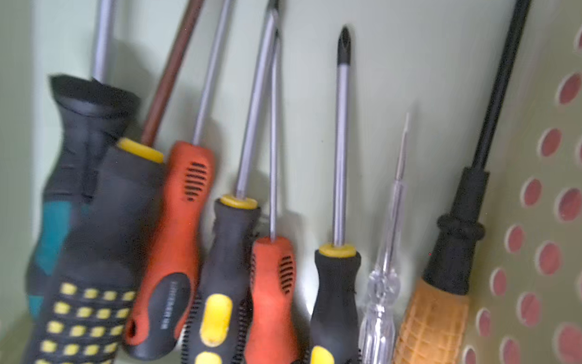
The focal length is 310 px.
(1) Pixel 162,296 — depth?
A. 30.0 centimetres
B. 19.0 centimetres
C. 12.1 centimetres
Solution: C
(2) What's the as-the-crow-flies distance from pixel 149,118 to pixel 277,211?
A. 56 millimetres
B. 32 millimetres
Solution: A
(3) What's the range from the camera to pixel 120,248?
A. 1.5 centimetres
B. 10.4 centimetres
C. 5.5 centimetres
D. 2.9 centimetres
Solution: B
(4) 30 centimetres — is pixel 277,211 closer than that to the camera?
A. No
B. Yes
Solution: B
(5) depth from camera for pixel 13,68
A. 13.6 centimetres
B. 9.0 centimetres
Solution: A
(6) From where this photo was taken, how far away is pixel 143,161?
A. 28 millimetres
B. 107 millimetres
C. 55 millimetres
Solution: B
